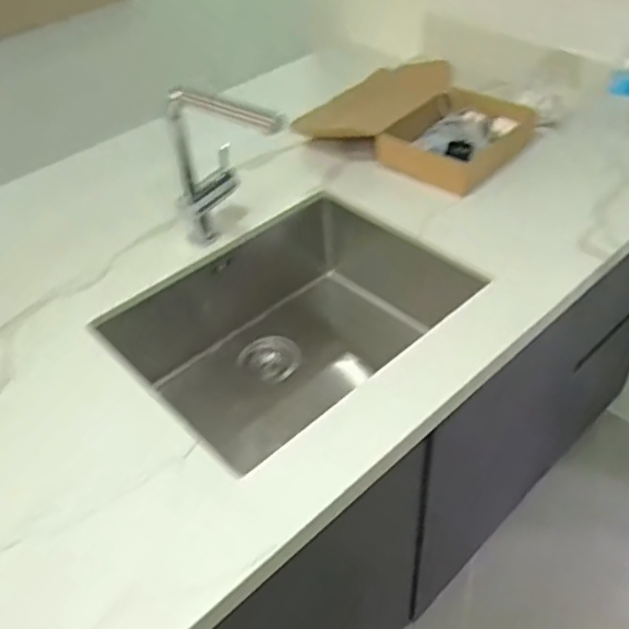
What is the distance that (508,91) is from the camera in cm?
152.9

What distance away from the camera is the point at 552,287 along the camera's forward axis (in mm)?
1010

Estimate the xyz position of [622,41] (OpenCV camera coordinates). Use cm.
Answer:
(64.8, -57.4, 136.6)

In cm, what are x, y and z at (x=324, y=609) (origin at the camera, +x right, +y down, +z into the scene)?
(1.8, 52.9, 116.0)

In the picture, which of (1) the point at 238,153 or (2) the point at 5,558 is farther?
(1) the point at 238,153

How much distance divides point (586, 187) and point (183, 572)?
3.038 feet

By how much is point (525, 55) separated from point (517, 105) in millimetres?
147

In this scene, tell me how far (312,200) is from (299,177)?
57mm

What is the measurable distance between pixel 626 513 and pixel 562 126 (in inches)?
36.33

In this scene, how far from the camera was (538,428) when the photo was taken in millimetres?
1375

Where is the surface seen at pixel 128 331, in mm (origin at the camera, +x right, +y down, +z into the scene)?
(-324, 29, 1127)

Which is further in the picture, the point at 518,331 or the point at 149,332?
the point at 149,332

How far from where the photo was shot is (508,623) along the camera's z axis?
1486 millimetres

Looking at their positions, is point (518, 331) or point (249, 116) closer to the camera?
point (518, 331)

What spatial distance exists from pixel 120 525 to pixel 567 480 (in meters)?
1.201

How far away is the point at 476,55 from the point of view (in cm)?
152.7

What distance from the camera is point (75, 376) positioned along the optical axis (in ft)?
3.535

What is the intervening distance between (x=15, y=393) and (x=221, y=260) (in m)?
0.419

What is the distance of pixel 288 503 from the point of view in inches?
31.19

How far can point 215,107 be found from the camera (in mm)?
1141

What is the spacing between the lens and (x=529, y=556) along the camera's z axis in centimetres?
153.4

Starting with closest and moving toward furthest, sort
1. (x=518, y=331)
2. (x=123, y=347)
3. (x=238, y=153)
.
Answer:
1. (x=518, y=331)
2. (x=123, y=347)
3. (x=238, y=153)

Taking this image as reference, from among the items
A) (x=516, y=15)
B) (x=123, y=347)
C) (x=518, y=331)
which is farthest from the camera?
(x=516, y=15)
